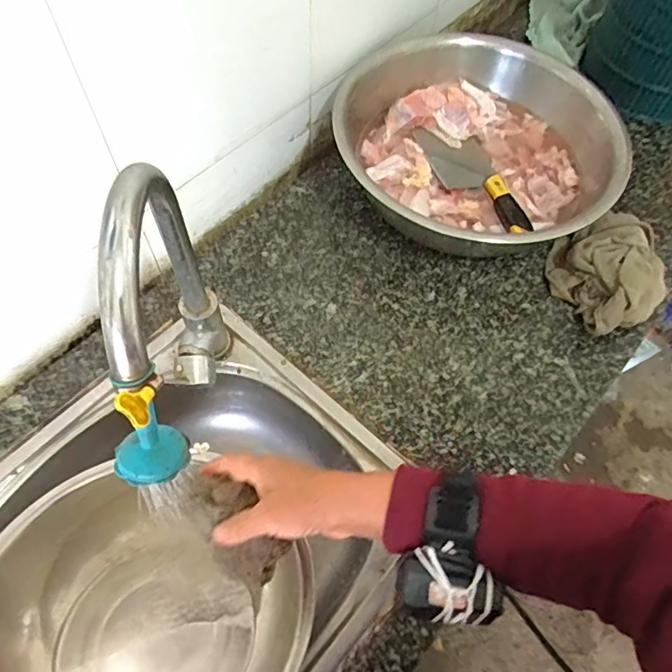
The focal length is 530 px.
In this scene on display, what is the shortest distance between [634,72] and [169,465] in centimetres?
97.0

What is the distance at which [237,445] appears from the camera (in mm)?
704

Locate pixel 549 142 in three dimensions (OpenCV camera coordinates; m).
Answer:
(0.322, -0.292, 0.801)

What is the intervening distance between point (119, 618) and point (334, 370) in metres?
0.339

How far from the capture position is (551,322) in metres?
0.695

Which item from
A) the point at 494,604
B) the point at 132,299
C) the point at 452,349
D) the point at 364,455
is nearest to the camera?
the point at 132,299

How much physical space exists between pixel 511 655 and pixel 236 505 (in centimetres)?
103.4

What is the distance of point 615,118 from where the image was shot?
71.9 cm

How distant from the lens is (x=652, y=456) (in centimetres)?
143.9

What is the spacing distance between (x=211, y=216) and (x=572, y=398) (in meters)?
0.530

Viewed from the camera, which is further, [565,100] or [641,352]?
[641,352]

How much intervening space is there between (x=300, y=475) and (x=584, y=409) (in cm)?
40.2

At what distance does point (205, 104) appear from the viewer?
616mm

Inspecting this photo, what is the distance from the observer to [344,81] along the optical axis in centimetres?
73.0

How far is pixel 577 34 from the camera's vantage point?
0.988 meters

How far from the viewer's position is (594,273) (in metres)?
0.677

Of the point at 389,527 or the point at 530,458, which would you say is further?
the point at 530,458

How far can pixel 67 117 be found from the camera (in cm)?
49.7

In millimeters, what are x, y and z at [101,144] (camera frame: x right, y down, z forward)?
(-236, -193, 536)

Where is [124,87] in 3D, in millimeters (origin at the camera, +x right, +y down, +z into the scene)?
(-206, -242, 520)

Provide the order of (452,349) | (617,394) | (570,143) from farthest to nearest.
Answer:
(617,394) > (570,143) > (452,349)

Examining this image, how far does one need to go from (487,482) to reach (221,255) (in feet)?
1.582

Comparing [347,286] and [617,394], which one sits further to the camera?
[617,394]
